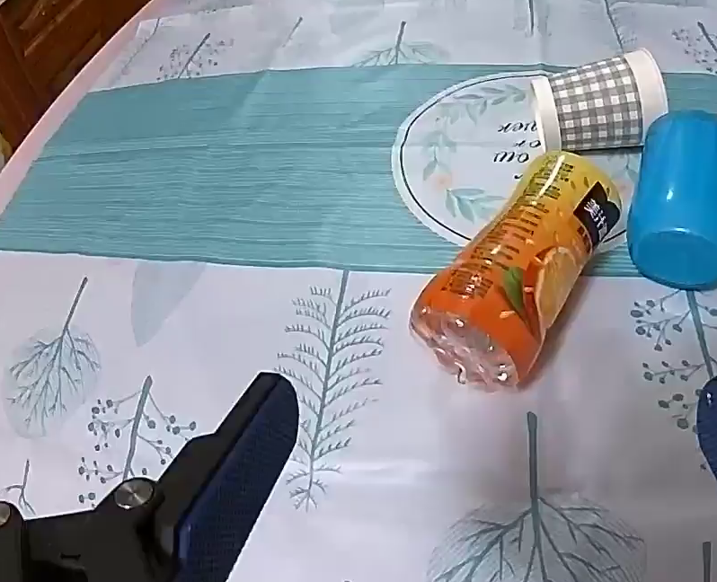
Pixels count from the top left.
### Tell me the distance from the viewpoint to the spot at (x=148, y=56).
58.4 centimetres

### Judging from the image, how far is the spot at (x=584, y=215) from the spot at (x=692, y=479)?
14.9 centimetres

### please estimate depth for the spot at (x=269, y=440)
11.0 centimetres

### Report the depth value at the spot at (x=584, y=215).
26.7 centimetres

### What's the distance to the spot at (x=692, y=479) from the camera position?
22.5 centimetres

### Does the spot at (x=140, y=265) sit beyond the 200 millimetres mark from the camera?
Yes

